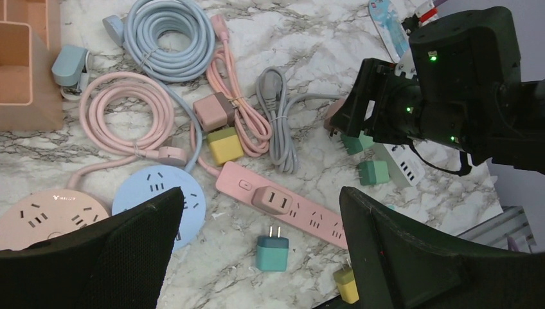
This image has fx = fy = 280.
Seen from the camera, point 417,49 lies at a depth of 0.238 m.
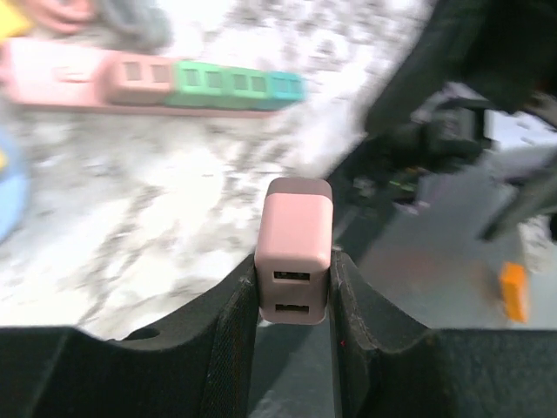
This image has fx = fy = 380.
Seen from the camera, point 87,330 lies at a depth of 0.312 m.
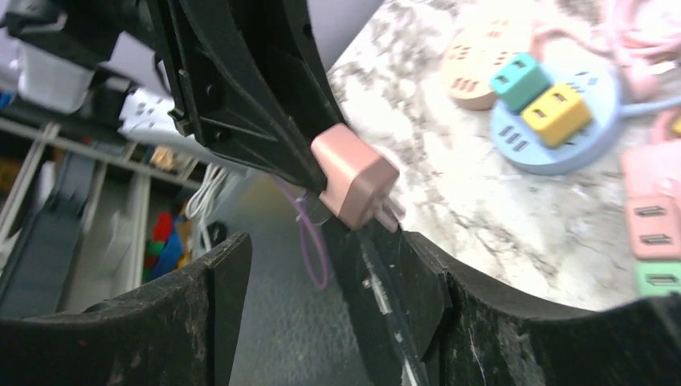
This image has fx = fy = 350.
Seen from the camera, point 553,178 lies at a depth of 0.330 m.
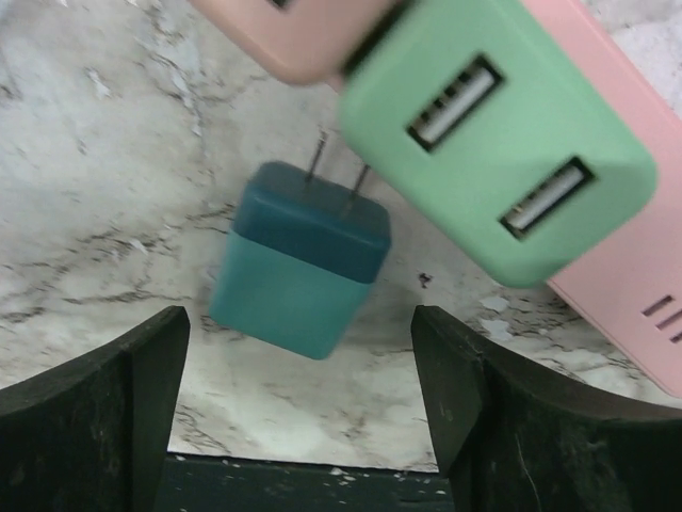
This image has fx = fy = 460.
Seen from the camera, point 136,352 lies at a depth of 0.103 m.
